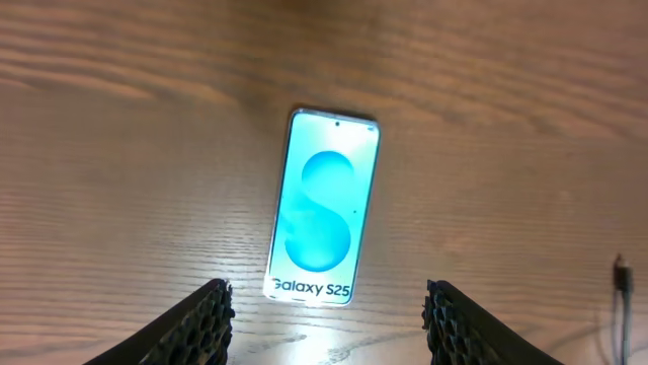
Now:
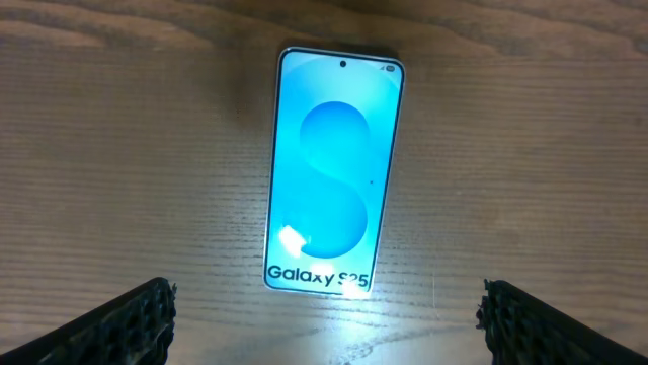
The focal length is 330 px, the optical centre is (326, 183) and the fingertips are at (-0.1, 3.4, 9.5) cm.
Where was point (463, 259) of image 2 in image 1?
[420, 274]
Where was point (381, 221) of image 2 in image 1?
[361, 242]
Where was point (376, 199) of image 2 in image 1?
[357, 225]
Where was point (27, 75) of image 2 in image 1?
[88, 118]
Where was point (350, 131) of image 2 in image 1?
[340, 173]
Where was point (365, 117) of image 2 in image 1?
[351, 163]
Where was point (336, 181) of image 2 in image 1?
[328, 210]
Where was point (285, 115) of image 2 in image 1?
[292, 159]
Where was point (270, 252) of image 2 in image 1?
[273, 267]
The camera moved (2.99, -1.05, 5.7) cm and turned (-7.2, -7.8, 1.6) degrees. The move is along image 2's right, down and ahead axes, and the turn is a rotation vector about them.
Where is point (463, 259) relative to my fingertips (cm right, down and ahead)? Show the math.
Match in image 1: (420, 274)
Lens distortion: small
Without the rotation = (420, 274) rotated by (7.2, 7.8, -1.6) degrees = (470, 231)
Disparity in y = 231 − 259 = -28 px
Pixels from centre = 231 − 183 = 48 px
Depth = (focal length × move down − pixels from centre × move ahead) ÷ disparity = (330 × (-1.05) − 48 × 5.7) ÷ (-28) = (-346.5 − 273.6) ÷ (-28) = -620.1 ÷ (-28) = 22.1 cm
Right of the camera = (x − centre x) × depth ÷ focal length = (463 − 326) × 22.1 ÷ 330 = 9.2 cm
Down from the camera = (y − centre y) × depth ÷ focal length = (259 − 183) × 22.1 ÷ 330 = 5.1 cm
Offset = (right, down, depth) − fingertips = (9.2, 5.1, 22.1) − (-0.1, 3.4, 9.5) = (9.3, 1.7, 12.6) cm
Would closing now pinch that exact spot? no
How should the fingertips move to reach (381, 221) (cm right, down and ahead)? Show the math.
Match in image 1: (361, 242)
Lens distortion: small
Without the rotation = (361, 242) rotated by (7.2, 7.8, -1.6) degrees = (408, 199)
Disparity in x = 408 − 381 = 27 px
Pixels from centre = 408 − 326 = 82 px
Depth = (focal length × move right − pixels from centre × move ahead) ÷ disparity = (330 × 2.99 − 82 × 5.7) ÷ 27 = (986.7 − 467.4) ÷ 27 = 519.3 ÷ 27 = 19.2 cm
Right of the camera = (x − centre x) × depth ÷ focal length = (381 − 326) × 19.2 ÷ 330 = 3.2 cm
Down from the camera = (y − centre y) × depth ÷ focal length = (221 − 183) × 19.2 ÷ 330 = 2.2 cm
Offset = (right, down, depth) − fingertips = (3.2, 2.2, 19.2) − (-0.1, 3.4, 9.5) = (3.3, -1.2, 9.7) cm
Would closing now pinch that exact spot? no
